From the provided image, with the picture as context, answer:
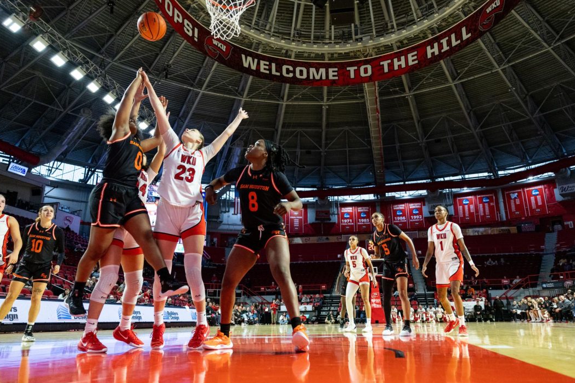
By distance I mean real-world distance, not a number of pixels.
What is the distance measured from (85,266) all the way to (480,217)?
1299 inches

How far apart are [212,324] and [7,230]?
14014mm

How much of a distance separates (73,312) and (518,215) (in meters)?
33.6

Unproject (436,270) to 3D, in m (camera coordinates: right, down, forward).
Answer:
(2.58, 1.37, 7.00)

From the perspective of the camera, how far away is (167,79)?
20.5 metres

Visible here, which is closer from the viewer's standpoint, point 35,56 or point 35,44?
point 35,44

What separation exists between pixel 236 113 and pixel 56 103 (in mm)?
9925

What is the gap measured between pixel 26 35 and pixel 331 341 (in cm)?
2011

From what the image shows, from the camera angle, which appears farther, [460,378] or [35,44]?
[35,44]

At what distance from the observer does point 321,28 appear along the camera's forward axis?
19.8 meters

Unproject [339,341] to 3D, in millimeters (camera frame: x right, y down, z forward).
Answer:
(662, 1884, 5147)

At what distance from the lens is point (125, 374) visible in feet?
7.28

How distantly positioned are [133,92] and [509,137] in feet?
87.3

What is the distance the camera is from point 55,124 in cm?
2337

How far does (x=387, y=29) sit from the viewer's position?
62.2ft

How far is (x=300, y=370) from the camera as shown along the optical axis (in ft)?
7.70

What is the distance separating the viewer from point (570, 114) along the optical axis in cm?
2334

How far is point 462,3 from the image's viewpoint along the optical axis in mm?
15855

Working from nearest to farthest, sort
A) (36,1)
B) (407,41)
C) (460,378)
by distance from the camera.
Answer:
1. (460,378)
2. (36,1)
3. (407,41)

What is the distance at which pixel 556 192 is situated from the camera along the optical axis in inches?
1154

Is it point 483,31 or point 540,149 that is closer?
point 483,31

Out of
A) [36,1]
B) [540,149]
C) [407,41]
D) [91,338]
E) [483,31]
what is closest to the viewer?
[91,338]

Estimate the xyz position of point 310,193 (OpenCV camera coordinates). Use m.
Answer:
(1.77, 0.16, 31.29)
